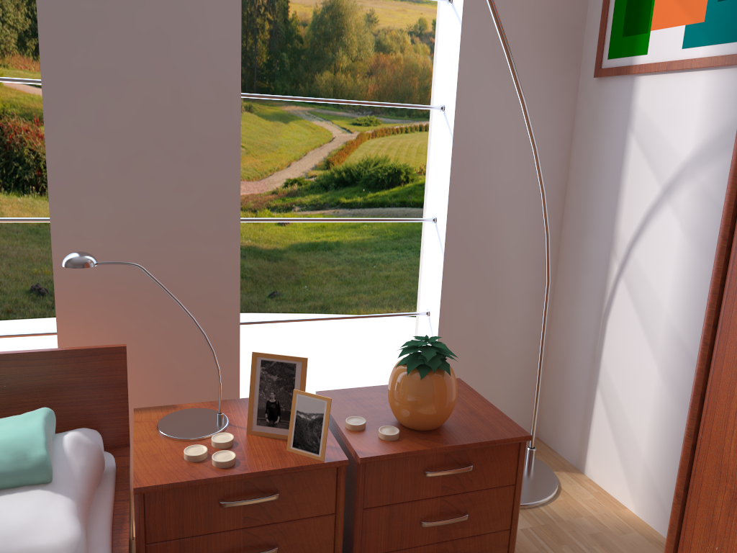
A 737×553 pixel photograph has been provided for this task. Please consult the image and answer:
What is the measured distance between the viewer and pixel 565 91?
2.17 meters

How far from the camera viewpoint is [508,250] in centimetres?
224

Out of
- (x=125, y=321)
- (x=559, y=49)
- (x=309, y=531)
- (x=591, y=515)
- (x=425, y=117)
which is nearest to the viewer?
(x=309, y=531)

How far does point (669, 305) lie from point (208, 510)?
1365 millimetres

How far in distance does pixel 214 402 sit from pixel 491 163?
118 cm

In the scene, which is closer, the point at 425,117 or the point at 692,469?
the point at 692,469

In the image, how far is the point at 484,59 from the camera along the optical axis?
6.71 ft

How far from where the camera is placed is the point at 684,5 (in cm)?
174

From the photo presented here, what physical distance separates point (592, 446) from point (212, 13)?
181 centimetres

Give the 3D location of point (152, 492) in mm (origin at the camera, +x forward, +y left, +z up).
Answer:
(1253, 423, -423)

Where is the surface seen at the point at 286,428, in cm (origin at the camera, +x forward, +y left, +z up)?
(146, 19, -35)

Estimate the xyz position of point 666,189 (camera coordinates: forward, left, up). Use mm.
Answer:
(1837, -857, 252)

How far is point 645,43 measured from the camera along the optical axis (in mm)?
1883

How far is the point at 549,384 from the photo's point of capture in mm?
2393

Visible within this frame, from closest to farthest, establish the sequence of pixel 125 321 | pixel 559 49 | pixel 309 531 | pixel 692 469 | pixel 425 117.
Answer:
pixel 692 469, pixel 309 531, pixel 125 321, pixel 559 49, pixel 425 117

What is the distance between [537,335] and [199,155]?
1361 mm

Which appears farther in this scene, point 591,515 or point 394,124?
point 394,124

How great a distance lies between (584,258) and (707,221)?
0.51 m

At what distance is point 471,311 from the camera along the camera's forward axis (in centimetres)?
224

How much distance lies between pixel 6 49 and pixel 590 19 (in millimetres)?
2948

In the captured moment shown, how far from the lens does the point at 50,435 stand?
140cm

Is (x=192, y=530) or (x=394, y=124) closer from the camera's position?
(x=192, y=530)

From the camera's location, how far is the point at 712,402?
45.6 inches
